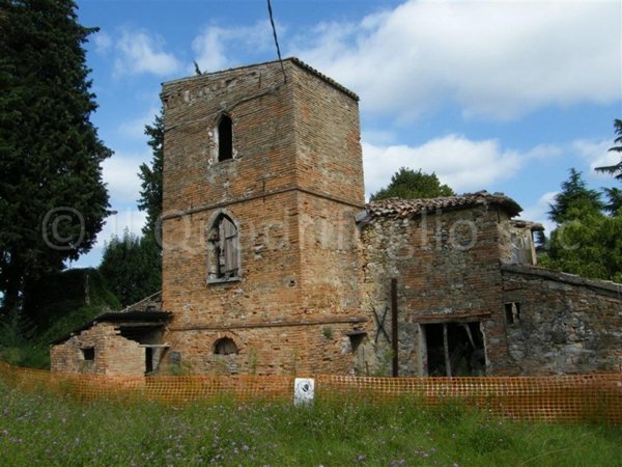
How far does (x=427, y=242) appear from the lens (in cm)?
1252

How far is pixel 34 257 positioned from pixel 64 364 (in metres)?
5.15

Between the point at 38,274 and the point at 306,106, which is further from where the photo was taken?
the point at 38,274

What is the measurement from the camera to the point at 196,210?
13625 mm

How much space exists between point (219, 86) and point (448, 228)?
6.93 m

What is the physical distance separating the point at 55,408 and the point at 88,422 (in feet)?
3.61

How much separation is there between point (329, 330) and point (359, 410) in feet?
15.0

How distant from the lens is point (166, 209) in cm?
1424

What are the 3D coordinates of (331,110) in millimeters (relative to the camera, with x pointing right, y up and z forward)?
(528, 3210, 13703)

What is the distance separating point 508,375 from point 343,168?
632cm

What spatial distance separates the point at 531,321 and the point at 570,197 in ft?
77.7

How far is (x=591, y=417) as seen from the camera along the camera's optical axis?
7.33 m

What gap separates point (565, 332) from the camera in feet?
34.3

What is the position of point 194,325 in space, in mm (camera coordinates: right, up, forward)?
(-2902, -2283, 13047)

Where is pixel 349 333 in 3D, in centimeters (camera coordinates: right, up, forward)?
(93, -240, 1255)

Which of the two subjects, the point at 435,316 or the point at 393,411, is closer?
the point at 393,411

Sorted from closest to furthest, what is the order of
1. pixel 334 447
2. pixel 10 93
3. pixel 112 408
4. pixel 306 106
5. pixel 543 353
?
1. pixel 334 447
2. pixel 112 408
3. pixel 543 353
4. pixel 306 106
5. pixel 10 93

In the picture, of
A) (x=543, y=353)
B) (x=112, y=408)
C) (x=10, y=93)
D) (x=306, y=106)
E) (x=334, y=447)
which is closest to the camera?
(x=334, y=447)

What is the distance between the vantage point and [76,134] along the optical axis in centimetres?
1839

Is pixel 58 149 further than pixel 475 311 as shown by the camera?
Yes

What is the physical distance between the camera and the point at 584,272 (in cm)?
1827

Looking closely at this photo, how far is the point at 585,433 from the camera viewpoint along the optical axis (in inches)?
269

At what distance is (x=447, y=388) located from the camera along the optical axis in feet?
26.2
